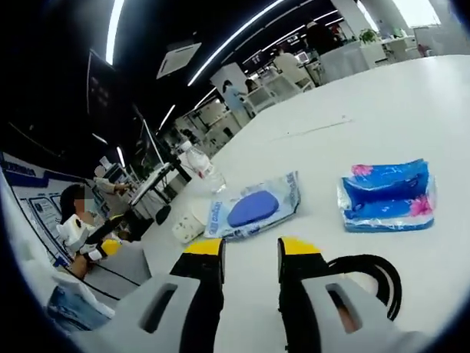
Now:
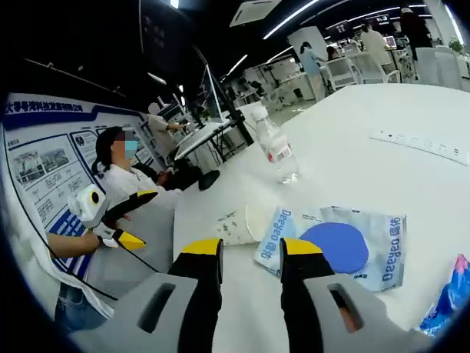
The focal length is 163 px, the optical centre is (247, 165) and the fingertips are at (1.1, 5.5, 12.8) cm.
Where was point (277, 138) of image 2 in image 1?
[202, 158]
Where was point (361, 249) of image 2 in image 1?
[270, 199]
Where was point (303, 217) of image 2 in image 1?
[231, 201]
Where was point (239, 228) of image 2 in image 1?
[189, 218]
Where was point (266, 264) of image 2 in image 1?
[214, 236]
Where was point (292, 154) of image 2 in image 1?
[215, 168]
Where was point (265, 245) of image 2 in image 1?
[210, 225]
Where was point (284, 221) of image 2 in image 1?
[218, 208]
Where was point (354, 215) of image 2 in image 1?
[261, 185]
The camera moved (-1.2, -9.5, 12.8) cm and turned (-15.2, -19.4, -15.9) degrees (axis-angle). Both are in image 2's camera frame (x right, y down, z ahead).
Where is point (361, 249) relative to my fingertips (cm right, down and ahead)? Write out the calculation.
Match in image 1: (270, 199)
Lens distortion: too large to triangulate
Estimated depth: about 14.6 cm
Right of the camera: about 14.2 cm
Down from the camera: about 10.5 cm
Offset = (right, down, depth) - fingertips = (14.2, 10.5, 14.6) - (1.1, 5.5, 12.8) = (13.1, 5.0, 1.8) cm
Would the fingertips close on that exact spot? no
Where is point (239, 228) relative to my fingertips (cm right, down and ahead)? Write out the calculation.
Match in image 1: (189, 218)
Lens distortion: small
Without the rotation = (189, 218) rotated by (15.2, 19.4, 15.9) degrees = (242, 163)
Parallax in y = 163 - 228 = -65 px
Pixels from centre = 163 - 165 = -2 px
Depth = (focal length * move down - pixels from centre * move ahead) / parallax = (163 * (-9.5) - (-2) * 12.8) / (-65) = (-1548.5 - (-25.6)) / (-65) = -1522.9 / (-65) = 23.4 cm
Right of the camera: about -1.2 cm
Down from the camera: about 9.5 cm
Offset = (right, down, depth) - fingertips = (-1.2, 9.5, 23.4) - (1.1, 5.5, 12.8) = (-2.3, 4.0, 10.6) cm
Would the fingertips close on that exact spot? no
